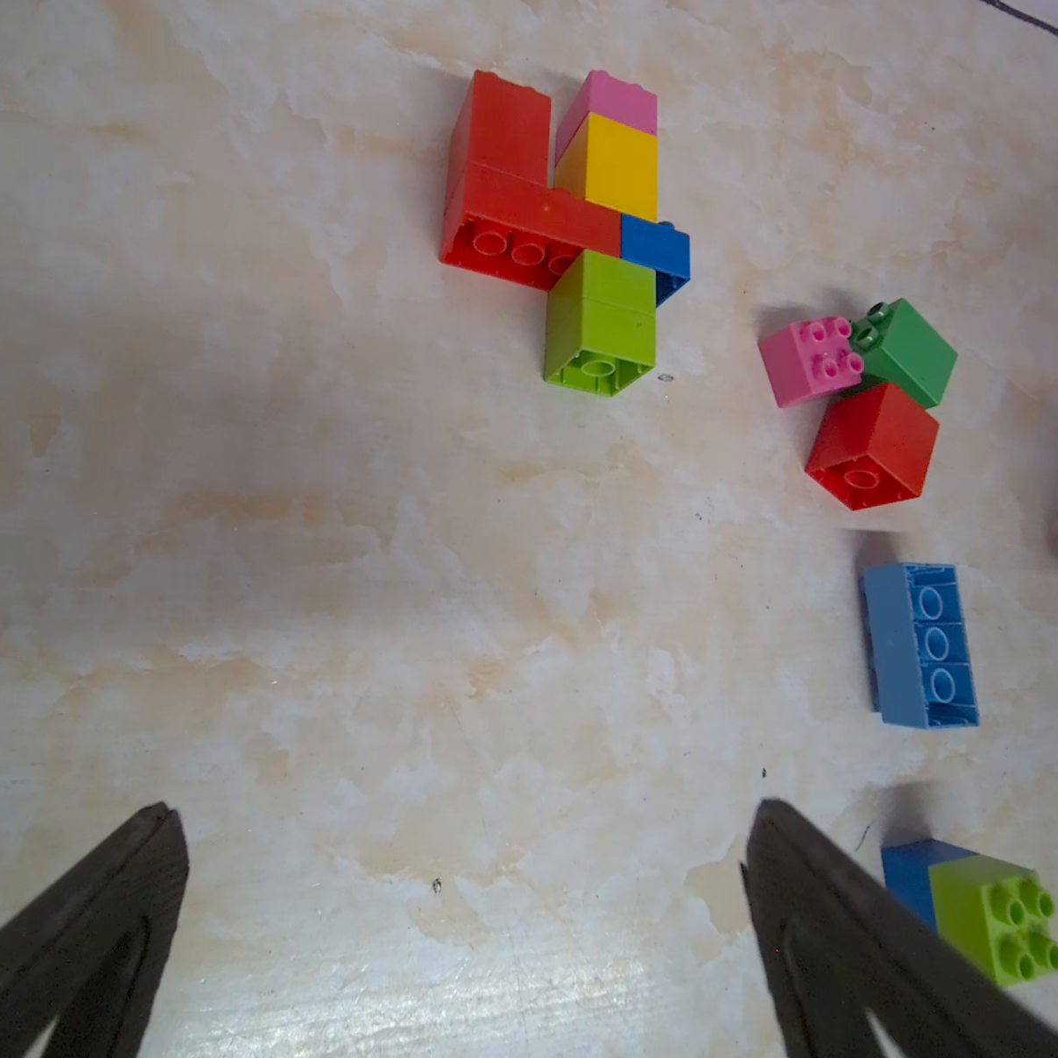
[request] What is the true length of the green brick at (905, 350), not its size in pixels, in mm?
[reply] Roughly 49 mm.
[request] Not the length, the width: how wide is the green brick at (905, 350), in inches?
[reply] Roughly 1.4 in.
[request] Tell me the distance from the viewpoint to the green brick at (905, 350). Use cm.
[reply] Roughly 26.6 cm.
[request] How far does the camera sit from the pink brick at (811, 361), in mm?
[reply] Roughly 264 mm.
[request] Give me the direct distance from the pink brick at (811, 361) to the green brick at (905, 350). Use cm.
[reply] Roughly 4.3 cm.
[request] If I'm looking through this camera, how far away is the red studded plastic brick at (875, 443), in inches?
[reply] Roughly 9.9 in.
